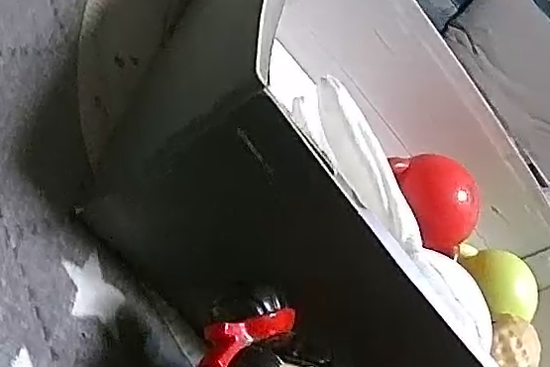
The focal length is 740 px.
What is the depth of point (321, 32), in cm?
35.4
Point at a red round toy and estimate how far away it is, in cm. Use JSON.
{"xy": [439, 187], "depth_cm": 33.7}
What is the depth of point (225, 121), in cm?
17.5
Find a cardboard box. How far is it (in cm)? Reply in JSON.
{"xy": [213, 192], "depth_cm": 18.8}
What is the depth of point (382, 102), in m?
0.375
